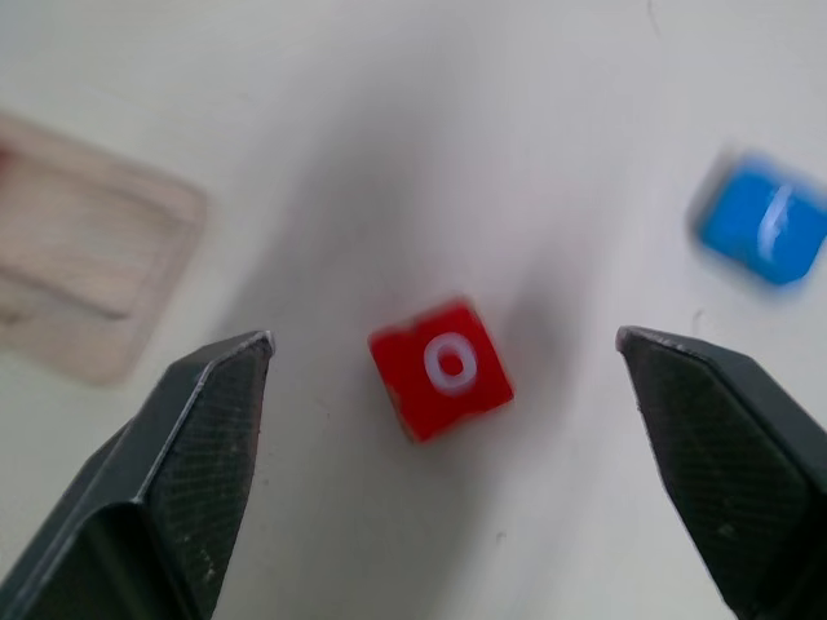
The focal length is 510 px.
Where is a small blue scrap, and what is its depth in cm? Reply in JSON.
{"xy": [765, 220], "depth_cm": 14.8}
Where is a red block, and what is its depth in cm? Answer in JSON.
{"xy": [437, 362], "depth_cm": 13.1}
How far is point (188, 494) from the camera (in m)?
0.063
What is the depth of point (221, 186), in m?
0.155
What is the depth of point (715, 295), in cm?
14.9
